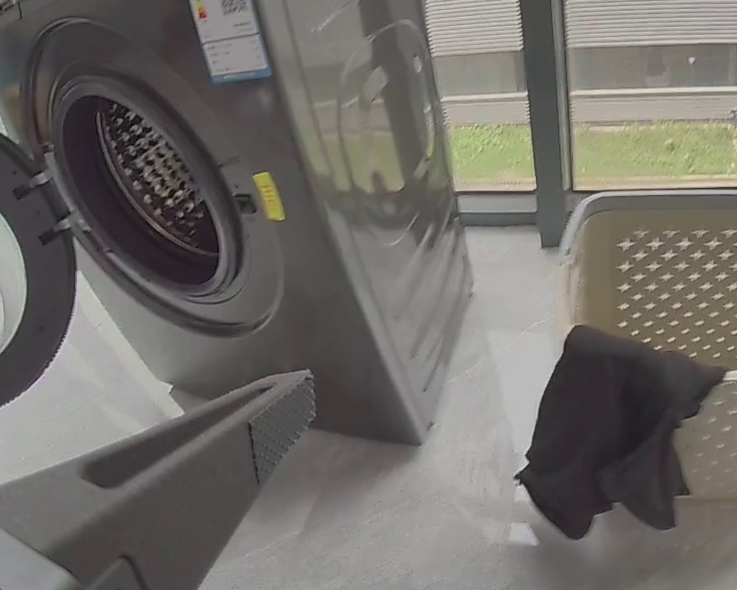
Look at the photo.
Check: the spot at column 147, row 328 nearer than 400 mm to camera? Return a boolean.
False

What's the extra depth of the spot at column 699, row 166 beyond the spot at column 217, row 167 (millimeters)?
343 mm, approximately.

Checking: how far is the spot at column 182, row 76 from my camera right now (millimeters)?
About 413 mm.

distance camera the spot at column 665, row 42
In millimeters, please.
Approximately 672 mm.

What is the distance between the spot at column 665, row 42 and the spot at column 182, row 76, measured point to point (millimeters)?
Around 831 mm.

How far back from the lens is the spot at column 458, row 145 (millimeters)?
1048 mm or so.

